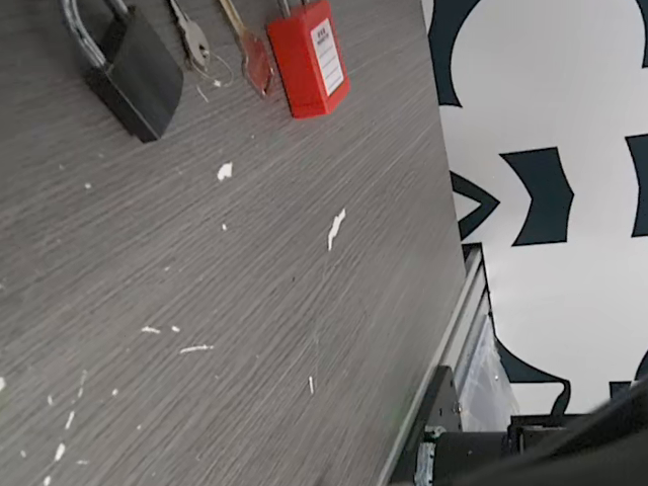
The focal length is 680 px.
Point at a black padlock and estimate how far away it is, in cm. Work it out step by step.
Position in the image: (132, 65)
Edges: (85, 77), (148, 23)
Span in pixels = sqrt((148 - 85)**2 + (77 - 23)**2) = 83 px
Actual span ~ 2.8 cm
Depth = focal length * actual span / span in pixels = 680 * 2.8 / 83 = 22.9 cm
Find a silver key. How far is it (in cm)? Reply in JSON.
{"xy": [185, 27], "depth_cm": 26.5}
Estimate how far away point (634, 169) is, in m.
0.674
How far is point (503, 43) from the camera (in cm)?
66.0
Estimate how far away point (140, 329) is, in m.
0.232
